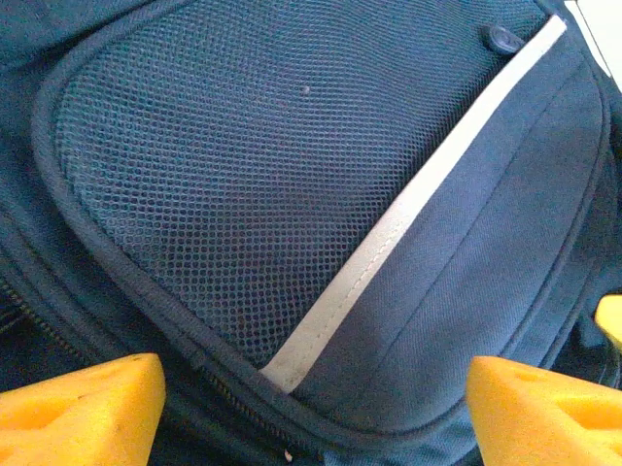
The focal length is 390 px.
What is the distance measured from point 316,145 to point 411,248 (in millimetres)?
43

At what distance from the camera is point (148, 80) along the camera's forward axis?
0.338 feet

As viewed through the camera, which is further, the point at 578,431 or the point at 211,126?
the point at 211,126

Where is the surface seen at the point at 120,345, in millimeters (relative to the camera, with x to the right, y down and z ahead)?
(-46, 27, 94)

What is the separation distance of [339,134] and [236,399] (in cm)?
8.2

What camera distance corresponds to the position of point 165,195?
9.8 centimetres

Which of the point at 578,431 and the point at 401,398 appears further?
the point at 401,398

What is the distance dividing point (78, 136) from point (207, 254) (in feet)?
0.140

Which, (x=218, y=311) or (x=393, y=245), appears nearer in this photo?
(x=218, y=311)

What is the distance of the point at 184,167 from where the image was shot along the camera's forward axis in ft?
0.333

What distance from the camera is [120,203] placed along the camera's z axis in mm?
93

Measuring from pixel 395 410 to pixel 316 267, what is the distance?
0.046m

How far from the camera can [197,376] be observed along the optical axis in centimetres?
9.7

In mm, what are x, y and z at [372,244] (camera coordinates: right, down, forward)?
(19, 3, 115)

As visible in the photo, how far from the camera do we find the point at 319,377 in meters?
0.101

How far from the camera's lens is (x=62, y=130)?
9.2 cm

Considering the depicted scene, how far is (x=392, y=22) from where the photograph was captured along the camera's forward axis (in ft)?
0.478
